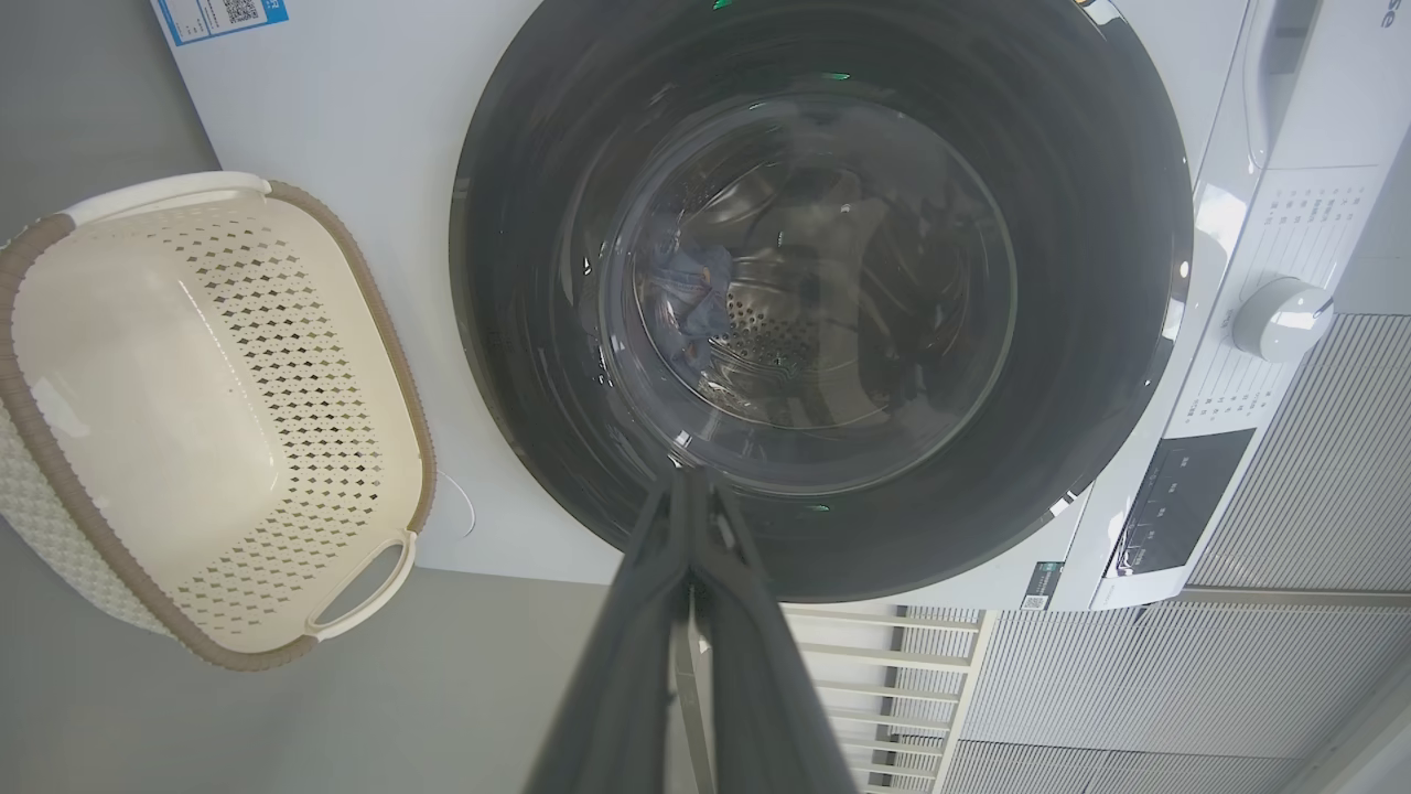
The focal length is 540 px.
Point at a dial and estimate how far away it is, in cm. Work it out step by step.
Pixel: (1279, 317)
Opposite edges: (1264, 359), (1294, 278)
Size in pixels = √((1294 - 1264)² + (359 - 278)²) = 86 px
Real size ≈ 5.4 cm
Depth = focal length · real size / size in pixels = 540 · 5.4 / 86 = 33.9 cm
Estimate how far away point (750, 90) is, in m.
0.319
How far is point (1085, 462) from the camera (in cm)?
34.9
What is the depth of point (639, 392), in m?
0.435
